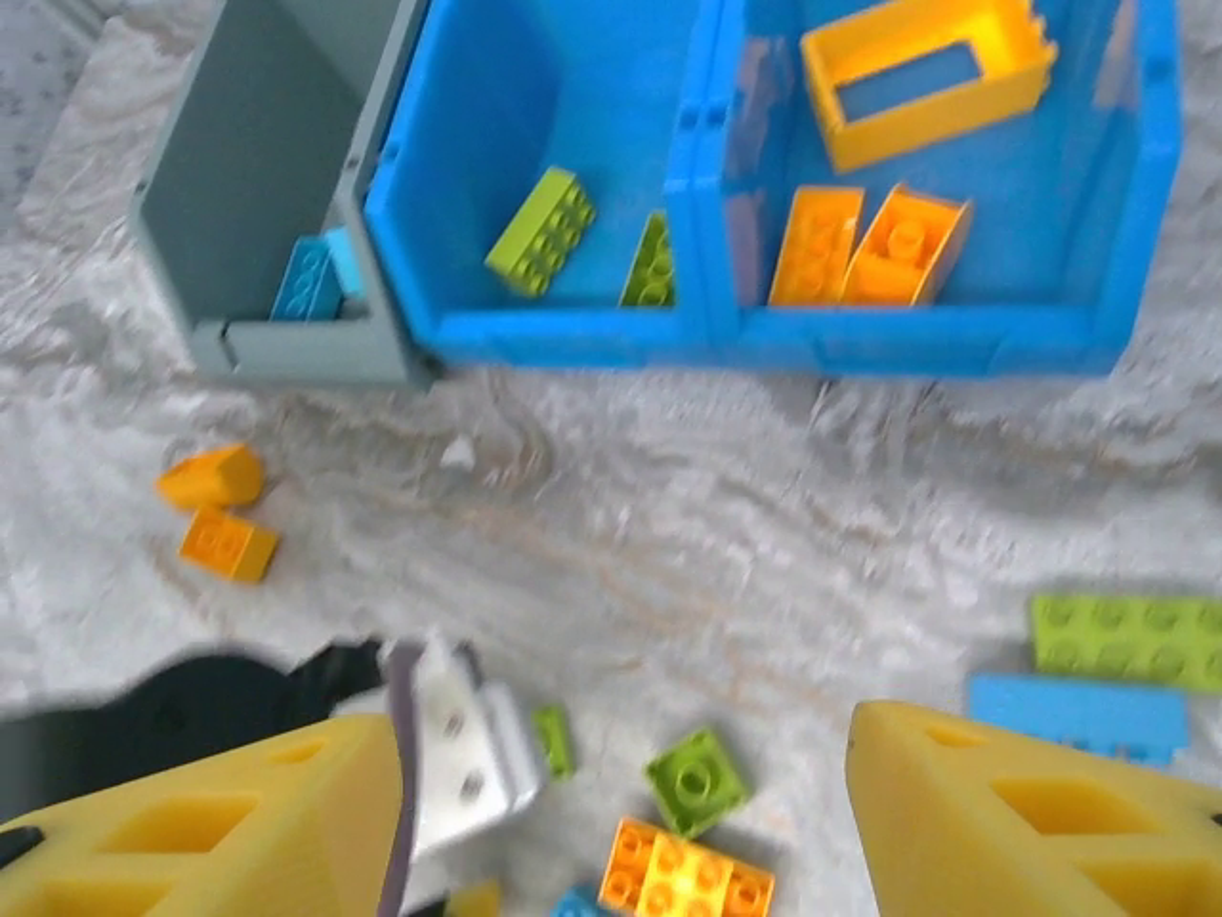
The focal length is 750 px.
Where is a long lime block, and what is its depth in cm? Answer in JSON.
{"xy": [1127, 640], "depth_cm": 26.1}
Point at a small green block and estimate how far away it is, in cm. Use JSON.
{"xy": [697, 780], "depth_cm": 29.5}
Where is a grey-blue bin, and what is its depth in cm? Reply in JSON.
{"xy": [249, 172], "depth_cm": 44.5}
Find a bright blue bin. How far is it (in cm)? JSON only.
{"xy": [764, 348], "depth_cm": 31.2}
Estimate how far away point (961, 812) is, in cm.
6.5
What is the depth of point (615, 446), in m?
0.378
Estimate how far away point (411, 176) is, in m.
0.343
